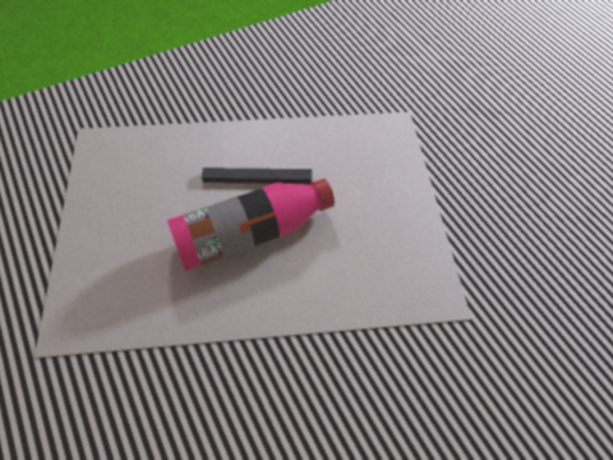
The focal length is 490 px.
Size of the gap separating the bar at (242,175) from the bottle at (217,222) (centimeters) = 2.1
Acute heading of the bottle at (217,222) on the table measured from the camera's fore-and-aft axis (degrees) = 63
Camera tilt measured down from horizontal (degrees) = 58
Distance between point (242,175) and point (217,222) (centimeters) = 9.4
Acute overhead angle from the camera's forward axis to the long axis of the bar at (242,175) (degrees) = 86
